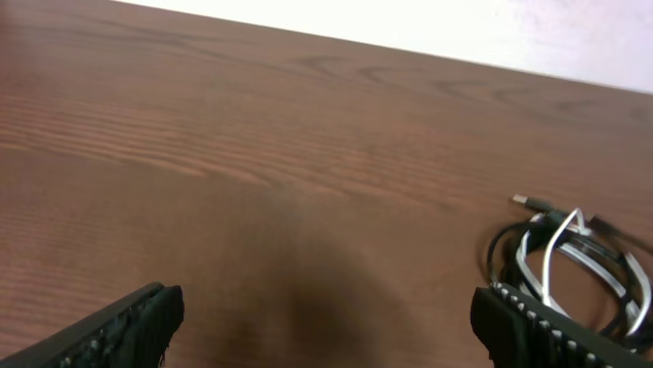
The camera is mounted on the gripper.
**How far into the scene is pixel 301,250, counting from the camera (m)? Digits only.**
0.268

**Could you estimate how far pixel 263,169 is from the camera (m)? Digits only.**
0.323

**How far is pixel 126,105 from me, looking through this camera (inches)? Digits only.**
14.2

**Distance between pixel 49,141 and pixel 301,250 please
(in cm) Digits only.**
25.8

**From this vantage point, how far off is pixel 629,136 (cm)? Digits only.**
47.1

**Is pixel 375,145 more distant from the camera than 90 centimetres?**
No.

